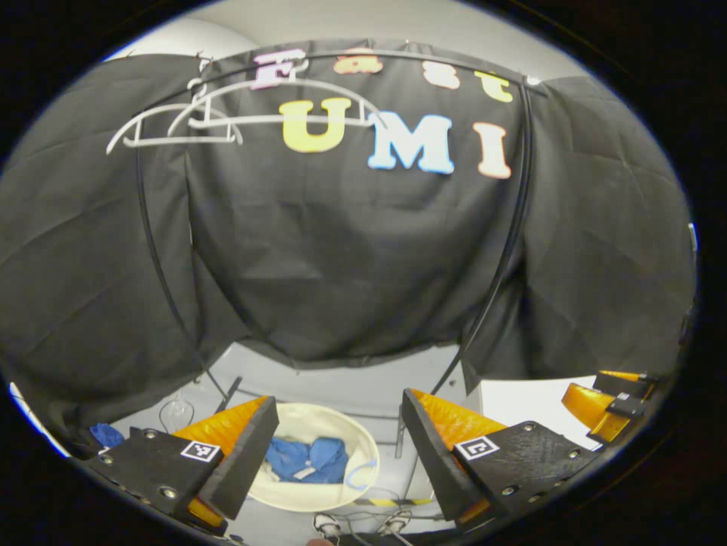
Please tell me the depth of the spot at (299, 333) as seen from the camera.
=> 124.2 cm
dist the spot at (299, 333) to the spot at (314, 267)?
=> 44.4 cm
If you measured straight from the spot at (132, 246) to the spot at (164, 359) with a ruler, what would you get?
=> 68.9 cm
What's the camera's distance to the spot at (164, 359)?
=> 88.2 cm
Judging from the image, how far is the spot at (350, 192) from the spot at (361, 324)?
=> 73.0 cm
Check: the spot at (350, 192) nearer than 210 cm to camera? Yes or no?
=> Yes
